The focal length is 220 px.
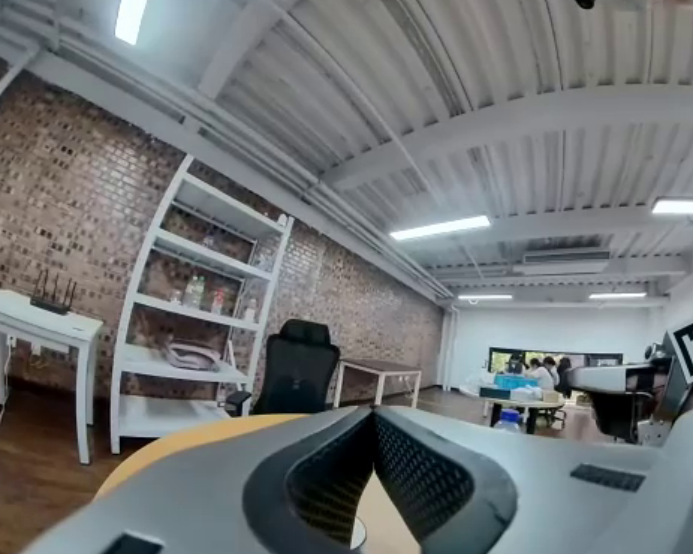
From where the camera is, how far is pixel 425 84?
4.606 feet

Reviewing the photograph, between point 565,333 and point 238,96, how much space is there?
22.688 ft

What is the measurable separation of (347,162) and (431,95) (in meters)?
1.165

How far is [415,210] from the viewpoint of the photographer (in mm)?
3109

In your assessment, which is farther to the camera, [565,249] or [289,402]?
[565,249]

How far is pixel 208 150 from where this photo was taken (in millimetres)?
2043

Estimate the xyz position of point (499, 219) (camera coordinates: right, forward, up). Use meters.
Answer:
(2.070, 2.664, 0.828)

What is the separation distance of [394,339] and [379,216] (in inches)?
92.65

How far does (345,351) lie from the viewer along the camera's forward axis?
3240mm

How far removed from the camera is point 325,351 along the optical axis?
1488 millimetres

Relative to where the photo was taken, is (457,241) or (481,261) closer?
(457,241)

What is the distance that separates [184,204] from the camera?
181.6 cm

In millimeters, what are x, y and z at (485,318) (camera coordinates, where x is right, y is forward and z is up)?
(3487, 5001, -1026)

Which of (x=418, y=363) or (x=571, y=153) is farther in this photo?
(x=418, y=363)

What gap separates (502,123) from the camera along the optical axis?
4.160ft

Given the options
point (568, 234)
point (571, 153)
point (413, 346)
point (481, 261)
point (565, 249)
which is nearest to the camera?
point (571, 153)

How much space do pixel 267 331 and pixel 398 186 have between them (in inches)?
90.89

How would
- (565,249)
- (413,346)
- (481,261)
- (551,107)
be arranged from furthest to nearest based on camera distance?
(413,346), (481,261), (565,249), (551,107)

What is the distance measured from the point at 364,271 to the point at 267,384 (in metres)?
2.587

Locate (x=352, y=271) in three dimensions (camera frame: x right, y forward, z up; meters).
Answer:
(0.089, 3.477, 0.081)

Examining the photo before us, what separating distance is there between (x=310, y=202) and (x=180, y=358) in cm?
229.2

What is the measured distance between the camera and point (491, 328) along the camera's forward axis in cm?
483.9

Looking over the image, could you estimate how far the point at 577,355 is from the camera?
334.2cm
